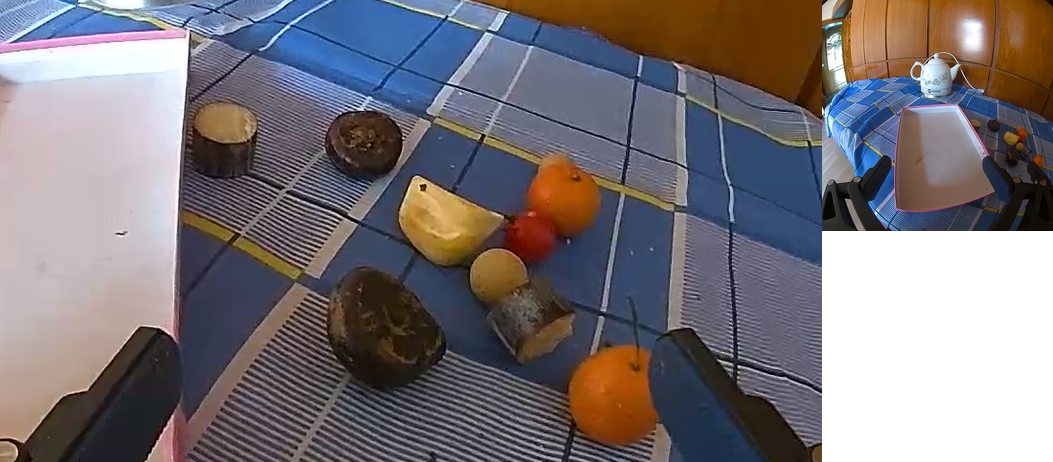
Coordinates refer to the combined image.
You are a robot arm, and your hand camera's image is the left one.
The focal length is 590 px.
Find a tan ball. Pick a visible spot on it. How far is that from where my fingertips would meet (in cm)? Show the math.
Where the fingertips would meet: pixel (419, 321), depth: about 12.9 cm
Tan ball: pixel (498, 275), depth: about 26.0 cm
Forward = object depth - fingertip depth = 26.0 - 12.9 = 13.1 cm
Right of the fingertips: about 3.7 cm
Down from the fingertips: about 1.6 cm
Total distance = sqrt(forward^2 + right^2 + down^2) = sqrt(13.1^2 + 3.7^2 + 1.6^2) = 13.7 cm
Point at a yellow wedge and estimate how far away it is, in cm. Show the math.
Position in the image: (446, 225)
Edge pixels: (399, 206), (484, 248)
Span in the image = sqrt((484 - 399)^2 + (248 - 206)^2) = 95 px
Real span: about 4.6 cm
Distance = focal length * real span / span in the image = 590 * 4.6 / 95 = 28.6 cm
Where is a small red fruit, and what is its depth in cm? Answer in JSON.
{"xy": [529, 235], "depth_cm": 28.6}
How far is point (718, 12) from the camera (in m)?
0.498
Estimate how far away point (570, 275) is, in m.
0.289
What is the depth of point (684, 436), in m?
0.088
